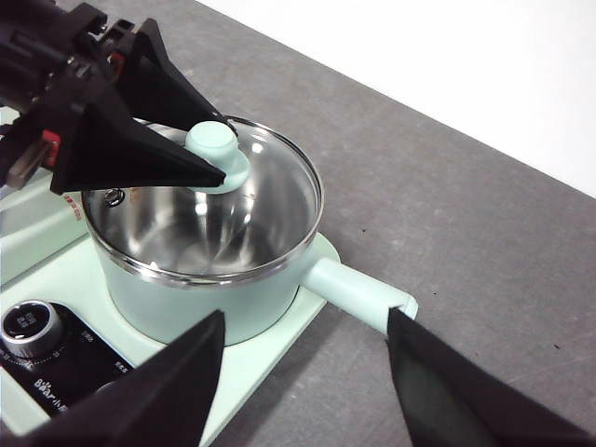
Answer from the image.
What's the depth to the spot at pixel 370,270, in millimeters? It's about 449 mm away.
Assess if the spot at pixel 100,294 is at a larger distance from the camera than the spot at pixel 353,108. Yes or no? no
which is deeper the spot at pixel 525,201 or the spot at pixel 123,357 Looks like the spot at pixel 525,201.
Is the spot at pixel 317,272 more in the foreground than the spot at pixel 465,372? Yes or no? no
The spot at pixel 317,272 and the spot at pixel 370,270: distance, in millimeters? Straight line: 171 mm.
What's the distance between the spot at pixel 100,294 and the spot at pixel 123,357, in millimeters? Close to 55 mm.
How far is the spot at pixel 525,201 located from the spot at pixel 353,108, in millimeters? roughly 285 mm
